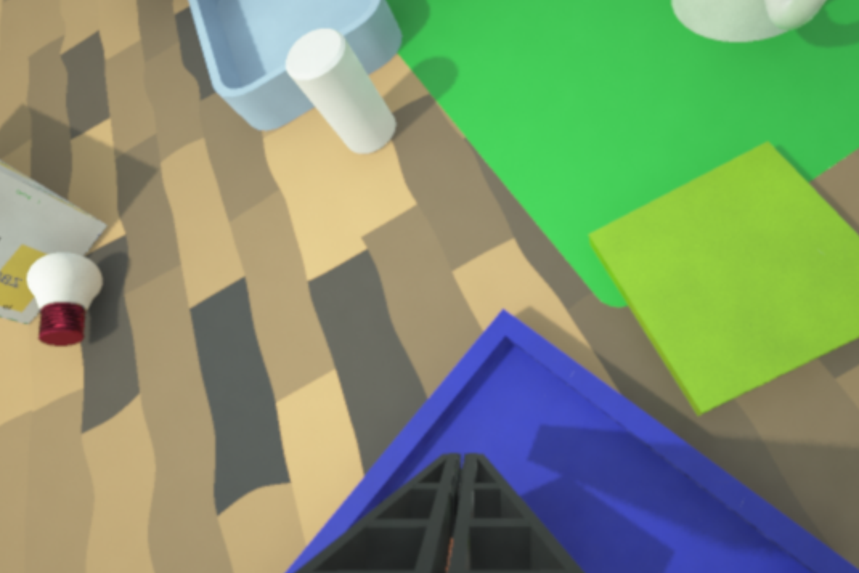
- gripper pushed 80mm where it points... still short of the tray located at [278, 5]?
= Yes
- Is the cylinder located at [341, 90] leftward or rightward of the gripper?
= left
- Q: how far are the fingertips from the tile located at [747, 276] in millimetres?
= 117
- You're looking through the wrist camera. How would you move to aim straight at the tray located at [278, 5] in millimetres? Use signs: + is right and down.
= -133, -227
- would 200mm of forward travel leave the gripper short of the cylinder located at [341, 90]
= No
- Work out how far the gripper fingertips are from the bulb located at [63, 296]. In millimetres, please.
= 229
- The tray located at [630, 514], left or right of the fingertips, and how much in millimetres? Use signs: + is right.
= 53
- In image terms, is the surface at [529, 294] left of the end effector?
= No
